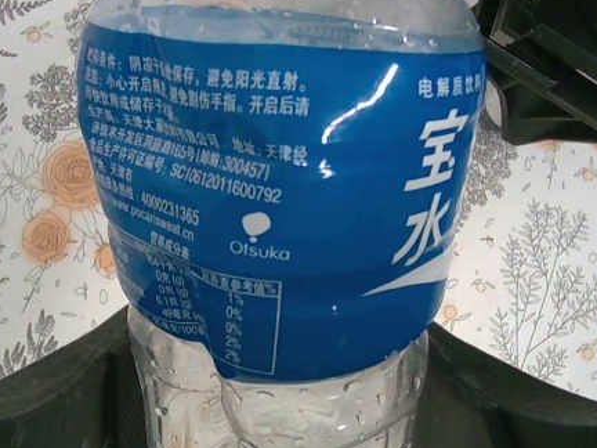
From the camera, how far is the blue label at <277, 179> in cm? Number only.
6.5

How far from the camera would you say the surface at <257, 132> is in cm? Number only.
6.4

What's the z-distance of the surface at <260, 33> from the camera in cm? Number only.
6.4

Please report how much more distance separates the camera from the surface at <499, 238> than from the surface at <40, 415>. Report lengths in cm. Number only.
29.0

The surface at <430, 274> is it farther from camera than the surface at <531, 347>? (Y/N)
N

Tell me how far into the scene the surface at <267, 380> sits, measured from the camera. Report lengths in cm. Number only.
8.1

